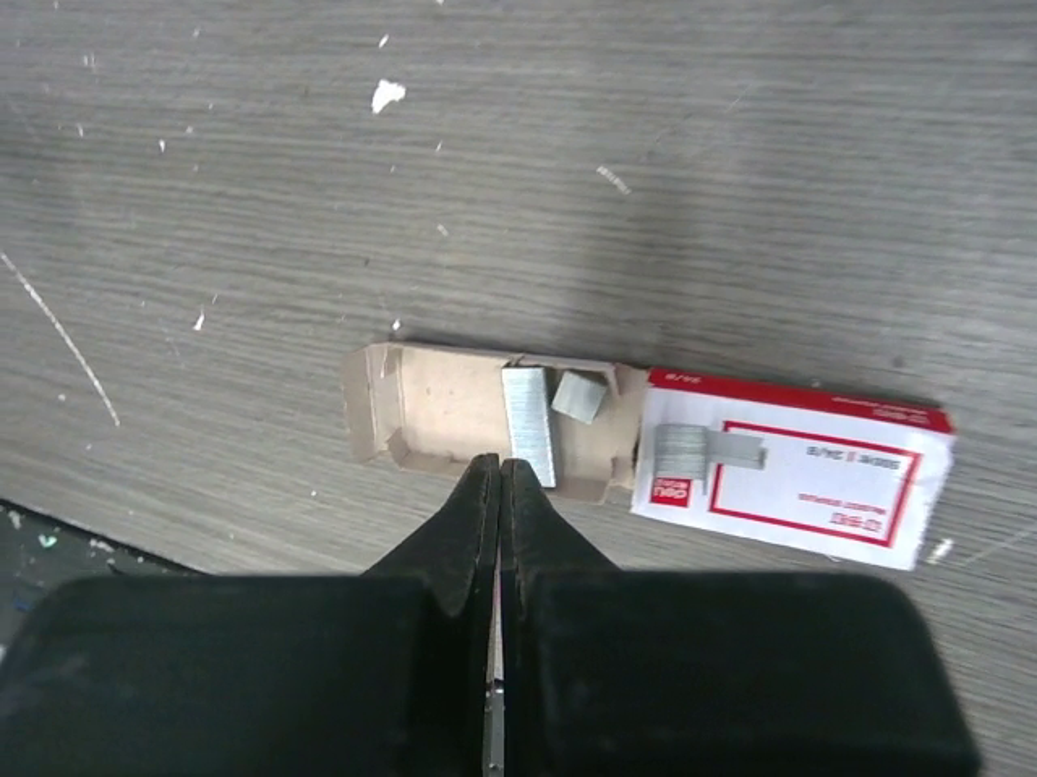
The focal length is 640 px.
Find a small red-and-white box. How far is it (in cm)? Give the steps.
Pixel: (827, 473)
Edge pixels: (780, 543), (805, 388)
Apparent span = sqrt((805 - 780)**2 + (543 - 388)**2) = 157 px
True span ~ 4.0 cm
Distance from the camera = focal length * true span / apparent span = 640 * 4.0 / 157 = 16.3 cm
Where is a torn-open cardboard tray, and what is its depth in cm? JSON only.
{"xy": [423, 403], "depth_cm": 19.8}
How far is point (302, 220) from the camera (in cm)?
19.1
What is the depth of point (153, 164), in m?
0.20
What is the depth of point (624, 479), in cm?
18.0
